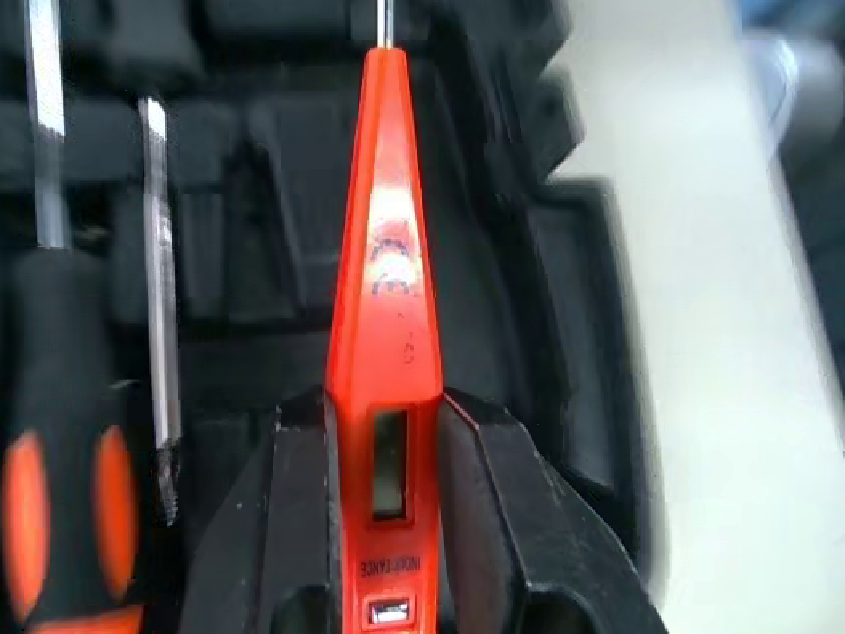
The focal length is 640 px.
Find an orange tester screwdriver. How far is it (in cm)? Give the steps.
Position in the image: (384, 350)
Edge pixels: (329, 361), (440, 361)
Apparent size = 440 - 329 = 111 px
Actual size ≈ 1.6 cm
Depth = focal length · actual size / apparent size = 640 · 1.6 / 111 = 9.2 cm
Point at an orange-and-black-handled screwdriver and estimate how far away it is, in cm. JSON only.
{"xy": [69, 527], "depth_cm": 11.7}
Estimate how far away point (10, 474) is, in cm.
11.9
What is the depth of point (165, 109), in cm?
14.0
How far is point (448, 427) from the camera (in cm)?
8.8
